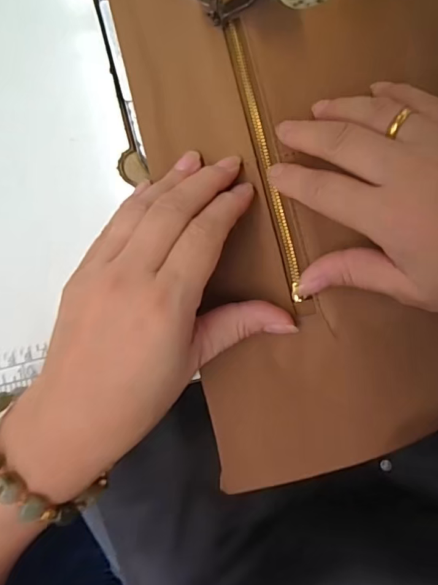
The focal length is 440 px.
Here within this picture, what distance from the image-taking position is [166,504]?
427 millimetres

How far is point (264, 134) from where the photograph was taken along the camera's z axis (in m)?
0.240

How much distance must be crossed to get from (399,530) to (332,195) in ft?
0.937

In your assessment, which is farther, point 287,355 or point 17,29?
point 17,29

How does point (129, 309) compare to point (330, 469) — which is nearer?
point (129, 309)

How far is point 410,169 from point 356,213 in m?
0.030

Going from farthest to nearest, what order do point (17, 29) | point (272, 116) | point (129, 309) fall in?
point (17, 29) > point (272, 116) > point (129, 309)

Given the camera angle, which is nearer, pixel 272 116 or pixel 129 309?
pixel 129 309

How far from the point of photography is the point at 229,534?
40.5cm

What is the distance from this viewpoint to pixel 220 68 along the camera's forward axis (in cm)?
24.3

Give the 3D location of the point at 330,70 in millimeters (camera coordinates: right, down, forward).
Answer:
(63, -126, 230)

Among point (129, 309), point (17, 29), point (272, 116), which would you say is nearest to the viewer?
point (129, 309)

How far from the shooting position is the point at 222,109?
246 millimetres

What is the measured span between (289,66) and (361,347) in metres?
0.163

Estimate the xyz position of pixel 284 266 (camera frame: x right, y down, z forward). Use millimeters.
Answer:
(37, -15, 246)

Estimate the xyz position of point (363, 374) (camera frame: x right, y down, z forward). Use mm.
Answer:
(80, 45, 243)

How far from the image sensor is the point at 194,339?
23.5cm

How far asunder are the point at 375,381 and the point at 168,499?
258 millimetres

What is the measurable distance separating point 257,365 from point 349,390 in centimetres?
5.2

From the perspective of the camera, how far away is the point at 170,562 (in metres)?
0.431

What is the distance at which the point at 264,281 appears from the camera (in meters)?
0.251

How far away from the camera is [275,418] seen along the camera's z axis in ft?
0.832

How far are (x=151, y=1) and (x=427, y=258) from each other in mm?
214
